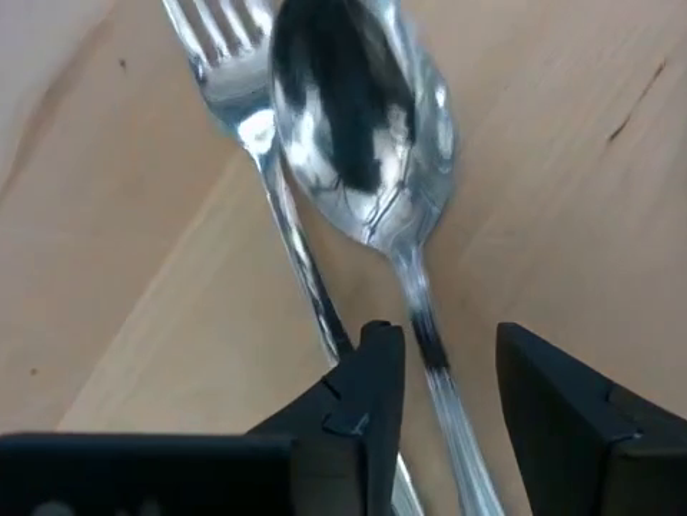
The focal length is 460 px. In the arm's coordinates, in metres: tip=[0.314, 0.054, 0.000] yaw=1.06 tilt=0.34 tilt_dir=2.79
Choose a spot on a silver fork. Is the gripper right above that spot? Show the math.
Silver fork: pixel (232, 72)
Going straight down, the gripper lands at: (435, 334)
Offset right in the picture ≈ -0.053 m
Offset up in the picture ≈ 0.068 m
Picture right, in the arm's axes = (cos(yaw), sin(yaw)) = (cos(1.06), sin(1.06)) = (0.489, 0.872)
Picture up, in the arm's axes = (-sin(yaw), cos(yaw)) = (-0.872, 0.489)
Move = offset right × picture right + offset up × picture up = -0.053 × (0.489, 0.872) + 0.068 × (-0.872, 0.489) = (-0.085, -0.013) m
New position = tip + move = (0.314, 0.054) + (-0.085, -0.013) = (0.229, 0.041) m
Length of the move = √((-0.085)² + (-0.013)²) = 0.086 m
Lined up (within 0.02 m)? 0.086 ≥ 0.02, so no
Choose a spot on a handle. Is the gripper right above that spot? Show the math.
Handle: pixel (451, 413)
Going straight down, the gripper lands at: (435, 334)
Offset right in the picture ≈ 0.004 m
Offset up in the picture ≈ -0.022 m
Picture right, in the arm's axes = (cos(yaw), sin(yaw)) = (cos(1.06), sin(1.06)) = (0.489, 0.872)
Picture up, in the arm's axes = (-sin(yaw), cos(yaw)) = (-0.872, 0.489)
Move = offset right × picture right + offset up × picture up = 0.004 × (0.489, 0.872) + (-0.022) × (-0.872, 0.489) = (0.021, -0.007) m
New position = tip + move = (0.314, 0.054) + (0.021, -0.007) = (0.335, 0.047) m
Length of the move = √(0.021² + (-0.007)²) = 0.022 m
Lined up (within 0.02 m)? 0.022 ≥ 0.02, so no
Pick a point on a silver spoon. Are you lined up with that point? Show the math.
Silver spoon: pixel (358, 86)
Going straight down, the gripper lands at: (435, 334)
Offset right in the picture ≈ -0.018 m
Offset up in the picture ≈ 0.060 m
Picture right, in the arm's axes = (cos(yaw), sin(yaw)) = (cos(1.06), sin(1.06)) = (0.489, 0.872)
Picture up, in the arm's axes = (-sin(yaw), cos(yaw)) = (-0.872, 0.489)
Move = offset right × picture right + offset up × picture up = -0.018 × (0.489, 0.872) + 0.060 × (-0.872, 0.489) = (-0.061, 0.014) m
New position = tip + move = (0.314, 0.054) + (-0.061, 0.014) = (0.253, 0.068) m
Length of the move = √((-0.061)² + 0.014²) = 0.063 m
Lined up (within 0.02 m)? 0.063 ≥ 0.02, so no
